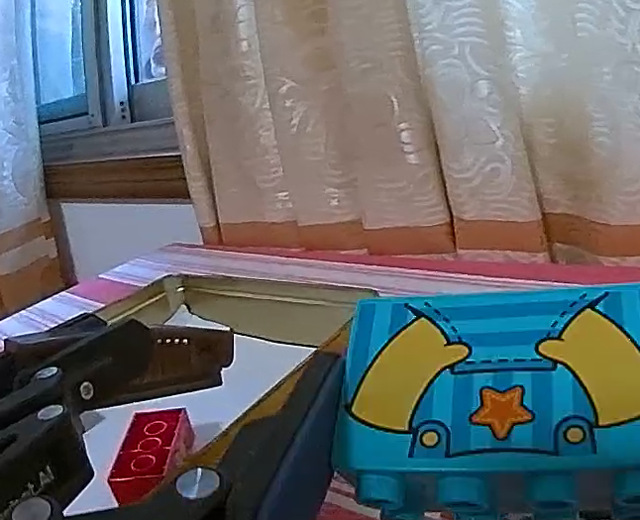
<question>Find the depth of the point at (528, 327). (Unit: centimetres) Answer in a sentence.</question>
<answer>The point at (528, 327) lies at roughly 11.0cm from the camera.</answer>
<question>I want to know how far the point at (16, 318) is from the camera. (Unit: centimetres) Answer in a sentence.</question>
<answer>The distance from the camera to the point at (16, 318) is 59.1cm.</answer>
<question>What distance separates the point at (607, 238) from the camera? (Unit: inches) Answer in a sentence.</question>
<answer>Measured from the camera, the point at (607, 238) is 19.0in away.</answer>
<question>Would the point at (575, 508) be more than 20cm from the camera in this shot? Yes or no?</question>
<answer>no</answer>
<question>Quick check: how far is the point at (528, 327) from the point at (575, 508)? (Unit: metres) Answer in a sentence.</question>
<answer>The 3D distance between the point at (528, 327) and the point at (575, 508) comes to 0.036m.</answer>
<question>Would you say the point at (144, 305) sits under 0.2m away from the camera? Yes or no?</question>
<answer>no</answer>
